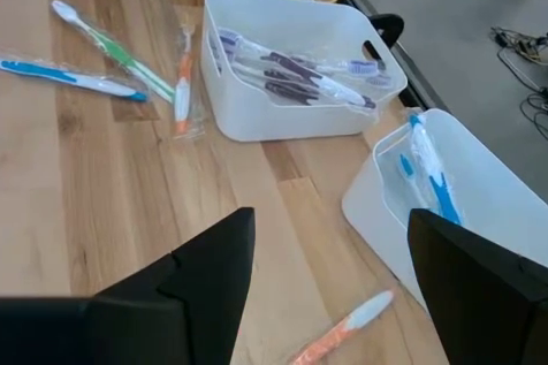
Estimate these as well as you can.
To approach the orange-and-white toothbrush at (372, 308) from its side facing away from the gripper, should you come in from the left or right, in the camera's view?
Right
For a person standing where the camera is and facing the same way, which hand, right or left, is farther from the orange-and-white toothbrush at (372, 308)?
Left
